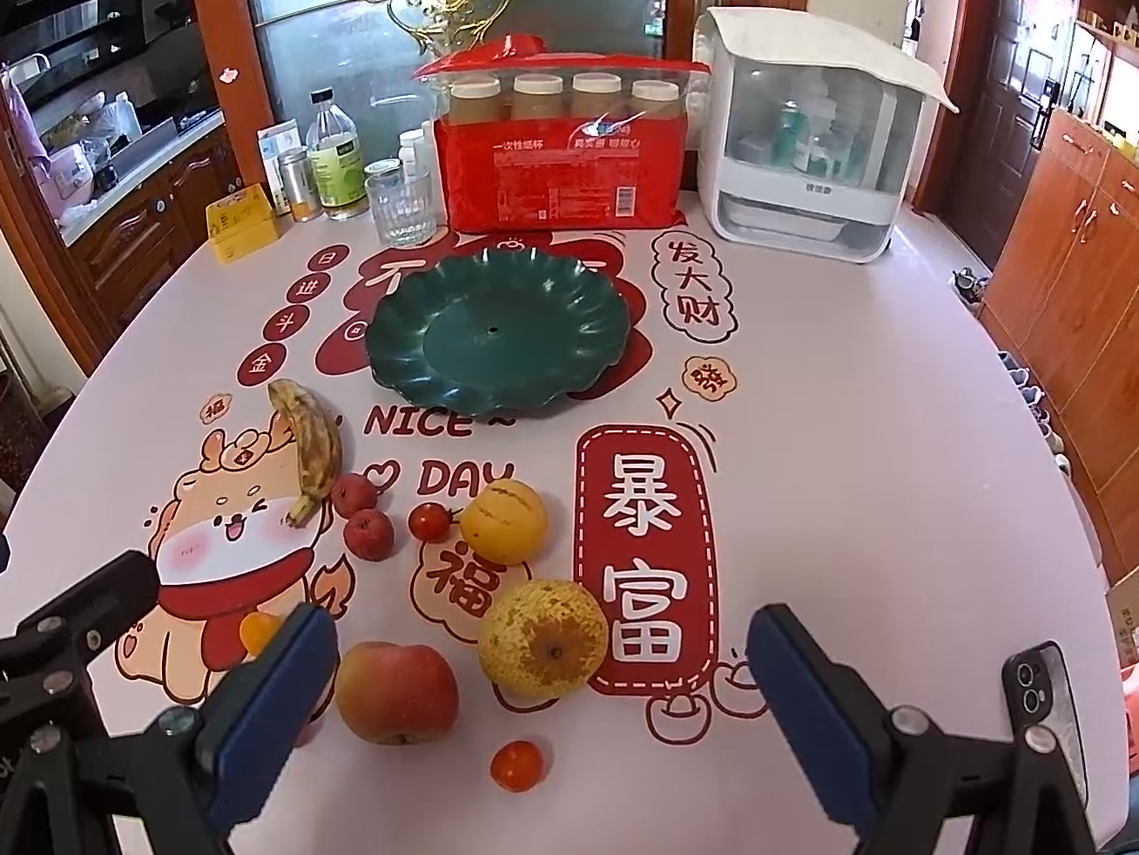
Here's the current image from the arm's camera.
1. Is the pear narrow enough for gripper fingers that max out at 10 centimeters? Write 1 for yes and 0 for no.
1
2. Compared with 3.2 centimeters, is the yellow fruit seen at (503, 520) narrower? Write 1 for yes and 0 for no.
0
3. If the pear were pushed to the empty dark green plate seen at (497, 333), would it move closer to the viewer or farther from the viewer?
Farther.
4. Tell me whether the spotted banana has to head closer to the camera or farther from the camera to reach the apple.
Closer.
